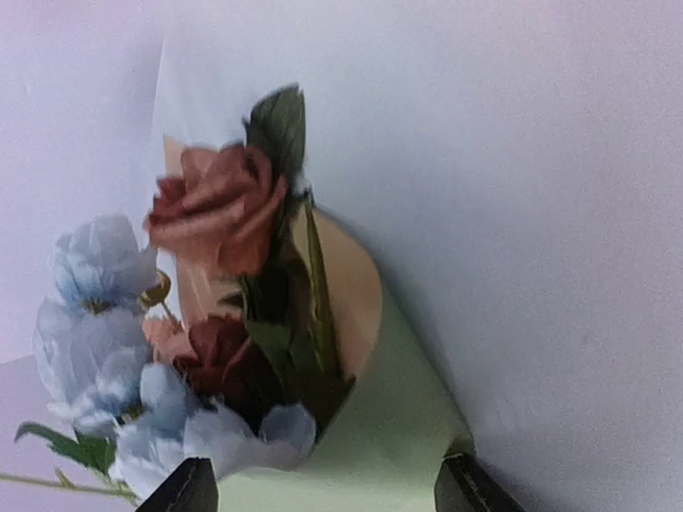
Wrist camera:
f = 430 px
The Euclidean distance from the gripper fingertips to the green paper near (357, 505) is 1.1 centimeters.
